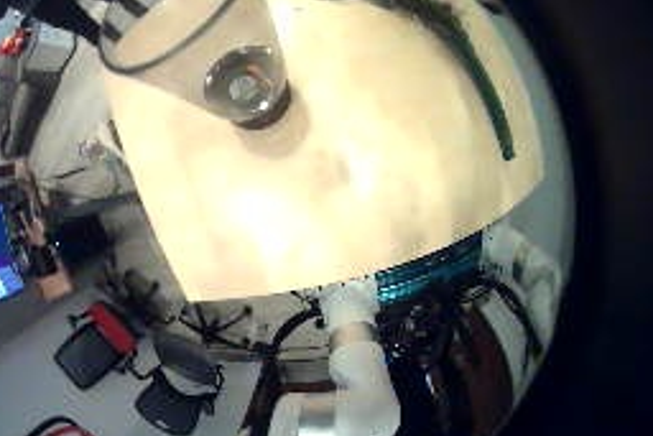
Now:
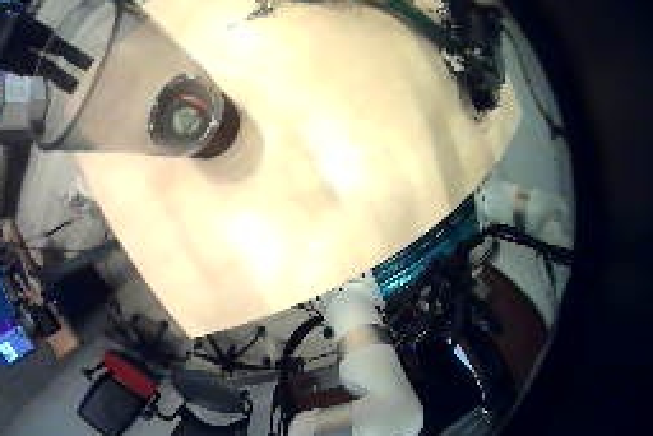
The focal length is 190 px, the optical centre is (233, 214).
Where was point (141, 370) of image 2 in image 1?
[124, 326]
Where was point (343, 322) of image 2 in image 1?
[337, 316]
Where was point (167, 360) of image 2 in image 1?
[150, 321]
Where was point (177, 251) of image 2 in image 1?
[197, 213]
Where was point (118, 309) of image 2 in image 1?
[113, 263]
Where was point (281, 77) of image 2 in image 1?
[337, 71]
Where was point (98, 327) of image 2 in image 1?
[91, 276]
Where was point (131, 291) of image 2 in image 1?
[129, 248]
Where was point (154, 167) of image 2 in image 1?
[195, 125]
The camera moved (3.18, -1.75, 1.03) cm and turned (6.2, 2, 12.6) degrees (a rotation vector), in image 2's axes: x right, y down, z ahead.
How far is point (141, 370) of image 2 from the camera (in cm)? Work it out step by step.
Match in image 1: (124, 326)
Lens distortion: too large to triangulate
Estimated depth: about 110.3 cm
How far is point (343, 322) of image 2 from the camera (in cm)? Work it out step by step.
Match in image 1: (337, 316)
Lens distortion: too large to triangulate
Estimated depth: about 27.6 cm
